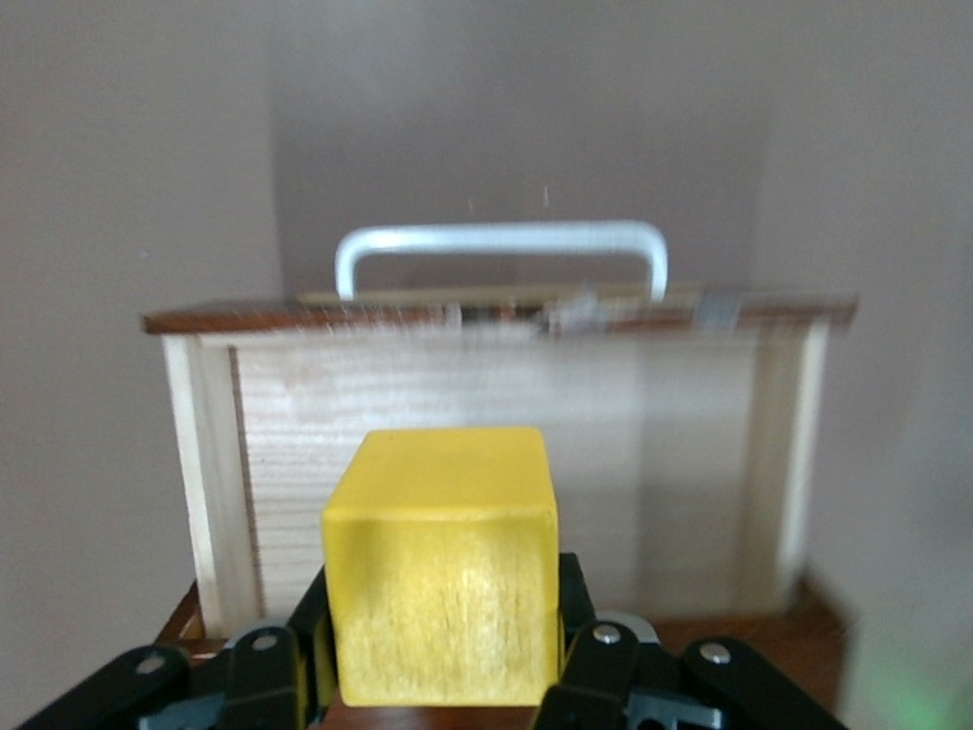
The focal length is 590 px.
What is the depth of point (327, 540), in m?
0.124
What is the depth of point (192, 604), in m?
0.319
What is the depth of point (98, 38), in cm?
38.3
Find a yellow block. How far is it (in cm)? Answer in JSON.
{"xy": [440, 563], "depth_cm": 12.4}
